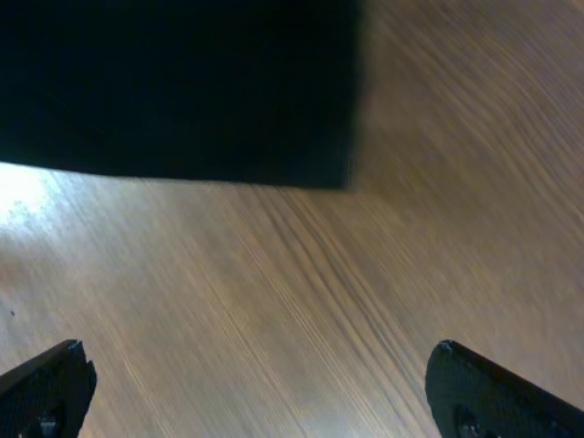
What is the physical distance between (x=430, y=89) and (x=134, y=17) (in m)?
0.272

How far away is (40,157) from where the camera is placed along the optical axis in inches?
14.18

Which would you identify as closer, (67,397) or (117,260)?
(67,397)

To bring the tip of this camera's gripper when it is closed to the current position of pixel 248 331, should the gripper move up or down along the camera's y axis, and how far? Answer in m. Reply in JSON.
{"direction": "down", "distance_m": 0.055}

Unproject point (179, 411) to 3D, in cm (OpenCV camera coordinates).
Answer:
(-9.3, 15.9, 31.7)

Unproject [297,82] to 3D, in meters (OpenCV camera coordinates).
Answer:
(0.004, -0.113, 0.327)

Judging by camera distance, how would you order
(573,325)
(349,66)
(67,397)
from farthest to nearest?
(349,66)
(573,325)
(67,397)

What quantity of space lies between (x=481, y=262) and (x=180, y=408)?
0.259 metres

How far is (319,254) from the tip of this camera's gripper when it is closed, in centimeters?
21.9

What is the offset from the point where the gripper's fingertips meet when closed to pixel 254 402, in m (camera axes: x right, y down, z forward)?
(-0.021, 0.109, 0.214)

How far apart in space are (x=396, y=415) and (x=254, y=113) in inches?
10.11

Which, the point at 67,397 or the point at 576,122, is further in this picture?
the point at 576,122

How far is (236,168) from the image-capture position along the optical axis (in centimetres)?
32.8

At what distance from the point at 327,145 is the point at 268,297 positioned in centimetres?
13.0

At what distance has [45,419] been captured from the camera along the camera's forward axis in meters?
0.075

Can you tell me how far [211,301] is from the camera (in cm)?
32.1

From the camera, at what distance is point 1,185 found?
0.365 metres

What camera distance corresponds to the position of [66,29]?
36.5cm

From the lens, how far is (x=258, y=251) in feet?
1.046

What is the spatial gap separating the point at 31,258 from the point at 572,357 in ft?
1.454

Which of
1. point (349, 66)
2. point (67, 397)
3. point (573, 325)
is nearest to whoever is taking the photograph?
point (67, 397)

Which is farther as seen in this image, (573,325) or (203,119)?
(203,119)

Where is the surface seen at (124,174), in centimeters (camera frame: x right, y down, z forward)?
(-15.1, -4.0, 34.4)

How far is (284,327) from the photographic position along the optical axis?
31.0cm

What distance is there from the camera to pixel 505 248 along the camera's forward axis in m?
0.291

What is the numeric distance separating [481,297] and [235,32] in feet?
0.948

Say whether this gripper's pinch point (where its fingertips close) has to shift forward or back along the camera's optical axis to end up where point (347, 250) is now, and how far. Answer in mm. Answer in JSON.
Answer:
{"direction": "forward", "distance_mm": 214}
